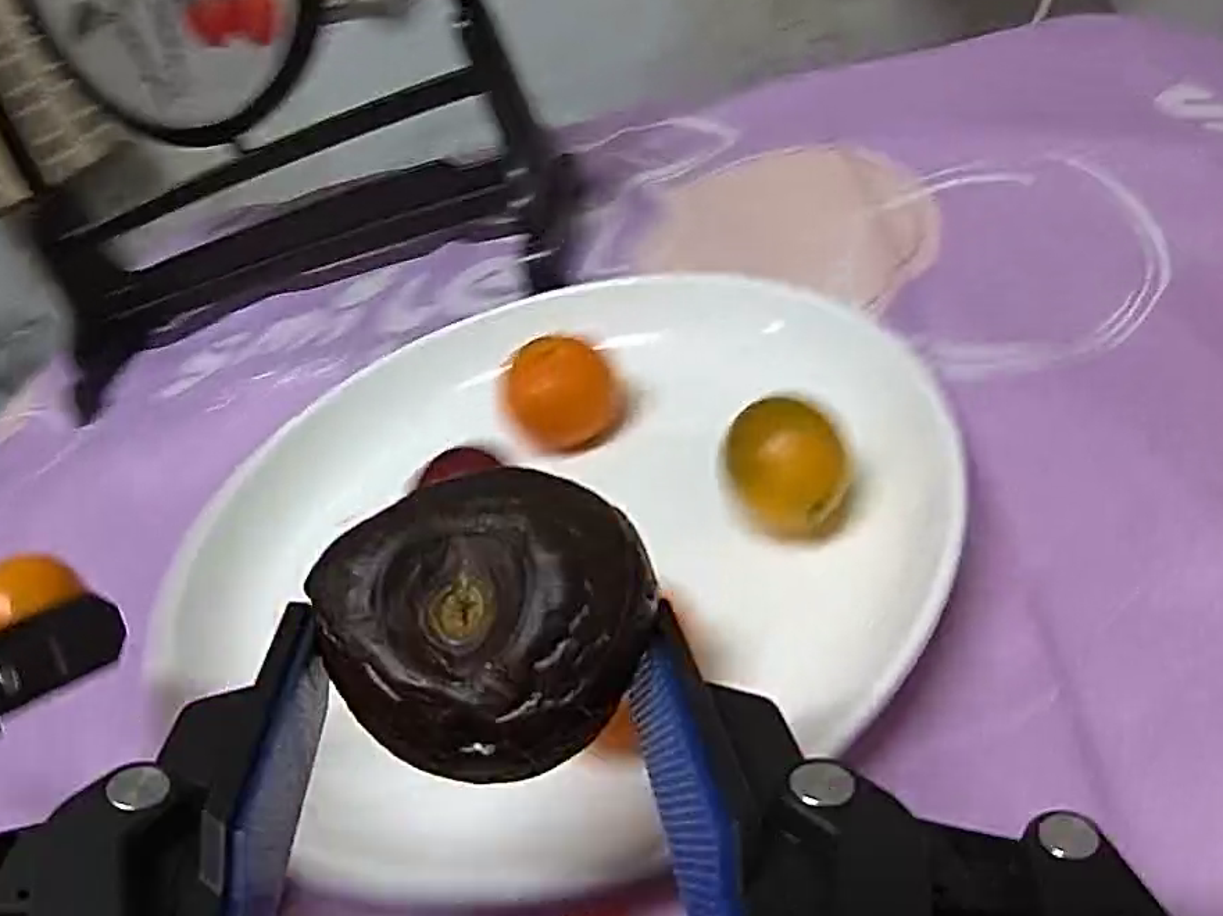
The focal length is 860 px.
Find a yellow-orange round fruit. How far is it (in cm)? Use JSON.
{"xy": [785, 457], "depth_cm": 22.3}
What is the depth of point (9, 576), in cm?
17.9
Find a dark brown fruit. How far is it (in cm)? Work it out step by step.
Location: (483, 614)
Opposite edges: (333, 681), (653, 574)
Apparent size = √((653 - 333)² + (681 - 574)²) = 337 px
True size ≈ 4.6 cm
Distance = focal length · true size / apparent size = 860 · 4.6 / 337 = 11.7 cm
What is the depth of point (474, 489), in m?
0.122
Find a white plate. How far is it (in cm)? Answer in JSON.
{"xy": [823, 626], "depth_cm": 20.9}
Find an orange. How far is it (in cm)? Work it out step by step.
Location: (561, 387)
Opposite edges: (531, 340), (591, 443)
Apparent size = √((591 - 531)² + (443 - 340)²) = 119 px
True size ≈ 4.3 cm
Distance = focal length · true size / apparent size = 860 · 4.3 / 119 = 31.1 cm
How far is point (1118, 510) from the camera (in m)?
0.189
